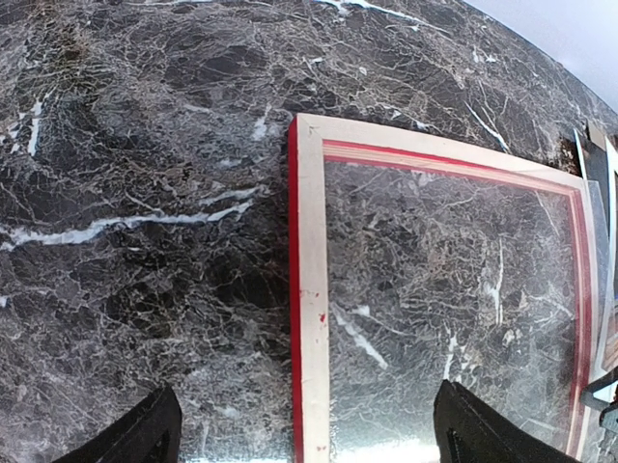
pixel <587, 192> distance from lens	28.8 centimeters
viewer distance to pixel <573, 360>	25.6 centimeters
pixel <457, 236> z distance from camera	22.6 centimeters
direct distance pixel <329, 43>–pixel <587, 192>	33.8 centimeters
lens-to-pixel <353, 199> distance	20.6 centimeters
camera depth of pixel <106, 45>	17.5 centimeters
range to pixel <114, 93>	17.3 centimeters
